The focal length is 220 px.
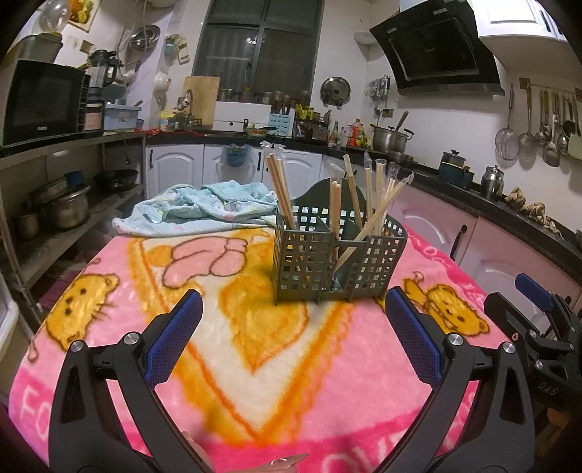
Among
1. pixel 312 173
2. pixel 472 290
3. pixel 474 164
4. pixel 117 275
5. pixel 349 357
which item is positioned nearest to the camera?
pixel 349 357

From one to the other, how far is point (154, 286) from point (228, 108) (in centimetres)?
186.7

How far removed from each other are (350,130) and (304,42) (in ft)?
3.573

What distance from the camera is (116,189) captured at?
39.01 inches

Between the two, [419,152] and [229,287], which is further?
[419,152]

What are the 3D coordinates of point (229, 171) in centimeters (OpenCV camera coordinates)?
(-40.5, -39.5, 141.1)

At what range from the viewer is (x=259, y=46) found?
157.6cm

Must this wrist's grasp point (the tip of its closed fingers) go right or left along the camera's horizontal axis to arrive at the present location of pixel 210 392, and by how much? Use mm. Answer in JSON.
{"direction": "left", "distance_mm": 73}

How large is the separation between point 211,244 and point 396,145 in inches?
47.55

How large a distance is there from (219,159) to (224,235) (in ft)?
3.563

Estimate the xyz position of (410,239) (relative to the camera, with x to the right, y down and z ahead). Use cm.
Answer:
(31.8, 2.1, 53.6)

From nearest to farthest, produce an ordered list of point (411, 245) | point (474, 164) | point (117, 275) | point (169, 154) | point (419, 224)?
point (117, 275) < point (411, 245) < point (419, 224) < point (474, 164) < point (169, 154)

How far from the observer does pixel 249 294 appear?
0.976 ft

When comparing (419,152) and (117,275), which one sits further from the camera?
(419,152)

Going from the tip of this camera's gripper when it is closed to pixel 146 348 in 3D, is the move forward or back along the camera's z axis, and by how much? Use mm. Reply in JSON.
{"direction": "back", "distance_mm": 72}

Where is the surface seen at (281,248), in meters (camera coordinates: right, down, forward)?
(-0.010, 0.019, 0.257)

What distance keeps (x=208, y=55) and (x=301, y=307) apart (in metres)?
2.357

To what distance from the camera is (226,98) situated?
168.0 centimetres

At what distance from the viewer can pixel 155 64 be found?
1128 millimetres

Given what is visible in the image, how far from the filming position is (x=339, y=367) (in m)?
0.202

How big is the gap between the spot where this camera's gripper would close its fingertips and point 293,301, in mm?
175

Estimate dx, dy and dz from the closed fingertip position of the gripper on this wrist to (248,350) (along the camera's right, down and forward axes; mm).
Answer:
(-44, 91, 80)

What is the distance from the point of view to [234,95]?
1689mm

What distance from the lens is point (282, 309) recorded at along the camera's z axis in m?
0.279

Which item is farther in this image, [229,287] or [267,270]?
[267,270]

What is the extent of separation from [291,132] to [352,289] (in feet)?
6.050

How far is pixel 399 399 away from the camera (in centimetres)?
16.0
